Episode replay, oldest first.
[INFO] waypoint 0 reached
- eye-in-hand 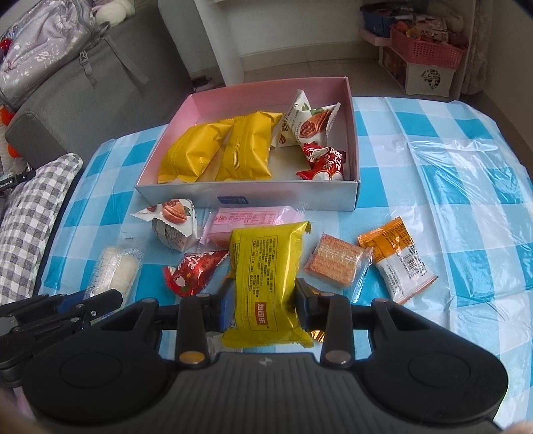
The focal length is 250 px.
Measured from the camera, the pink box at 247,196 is 9.7 in away.
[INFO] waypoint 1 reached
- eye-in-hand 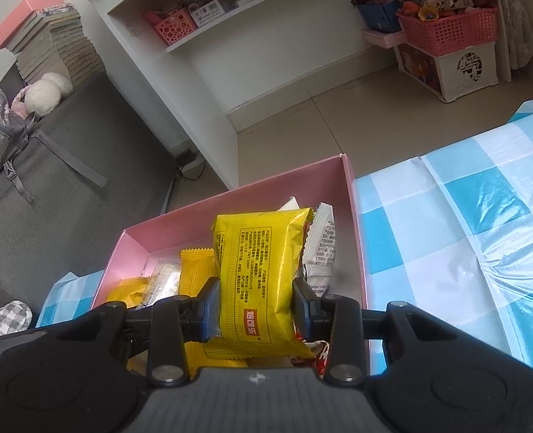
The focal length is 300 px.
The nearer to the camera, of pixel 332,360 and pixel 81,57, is pixel 332,360.
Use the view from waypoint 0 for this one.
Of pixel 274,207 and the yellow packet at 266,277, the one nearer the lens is the yellow packet at 266,277.
